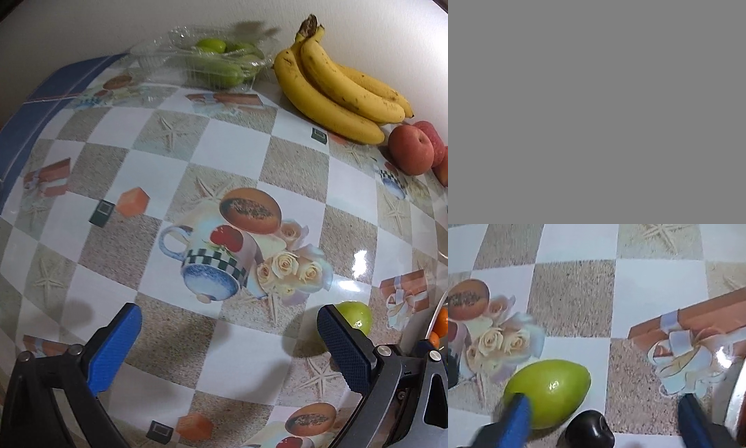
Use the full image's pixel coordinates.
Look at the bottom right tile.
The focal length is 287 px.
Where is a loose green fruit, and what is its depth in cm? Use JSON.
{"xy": [551, 392], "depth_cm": 15.3}
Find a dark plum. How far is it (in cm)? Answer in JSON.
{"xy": [589, 436], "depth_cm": 15.0}
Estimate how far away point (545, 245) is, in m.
0.233
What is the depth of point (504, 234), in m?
0.253
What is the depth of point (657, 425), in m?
0.164
